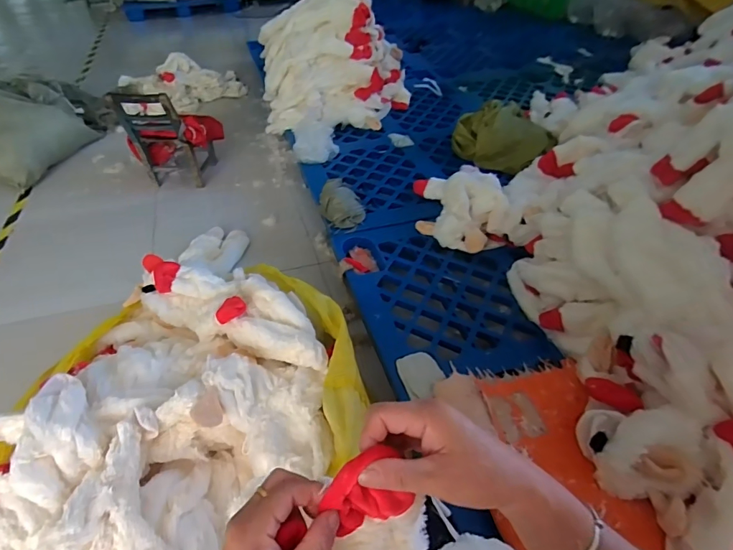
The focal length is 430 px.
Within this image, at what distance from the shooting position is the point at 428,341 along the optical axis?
1.15 metres

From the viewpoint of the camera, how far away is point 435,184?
1.59m

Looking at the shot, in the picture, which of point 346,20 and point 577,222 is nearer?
point 577,222

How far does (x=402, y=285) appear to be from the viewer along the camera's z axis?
1.31m

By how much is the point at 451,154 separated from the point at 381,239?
0.68m

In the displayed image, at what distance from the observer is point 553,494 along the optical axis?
12.96 inches

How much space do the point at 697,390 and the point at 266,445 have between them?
0.81m

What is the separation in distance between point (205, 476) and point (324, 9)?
81.93 inches

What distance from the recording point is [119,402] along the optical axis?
0.83 metres

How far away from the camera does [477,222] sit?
1.46m

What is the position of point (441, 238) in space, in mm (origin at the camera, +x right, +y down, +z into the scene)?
(237, -120, 1421)

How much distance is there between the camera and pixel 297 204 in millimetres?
1815

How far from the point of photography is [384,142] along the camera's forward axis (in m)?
1.99

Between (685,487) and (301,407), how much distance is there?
736mm

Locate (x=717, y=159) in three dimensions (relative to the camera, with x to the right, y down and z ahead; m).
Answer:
(0.780, -0.259, 1.052)

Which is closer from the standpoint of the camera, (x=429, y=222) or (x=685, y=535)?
(x=685, y=535)

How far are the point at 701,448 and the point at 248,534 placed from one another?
2.904 feet

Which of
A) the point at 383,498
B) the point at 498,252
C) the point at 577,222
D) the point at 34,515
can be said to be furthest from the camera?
the point at 498,252

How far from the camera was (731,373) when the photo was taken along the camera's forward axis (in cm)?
89.1

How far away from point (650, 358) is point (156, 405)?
984 millimetres

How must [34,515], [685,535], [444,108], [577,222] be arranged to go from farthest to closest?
1. [444,108]
2. [577,222]
3. [685,535]
4. [34,515]

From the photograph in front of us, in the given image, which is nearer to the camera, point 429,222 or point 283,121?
point 429,222

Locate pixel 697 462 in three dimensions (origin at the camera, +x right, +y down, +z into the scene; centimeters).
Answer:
(59.3, 33.9, 84.4)
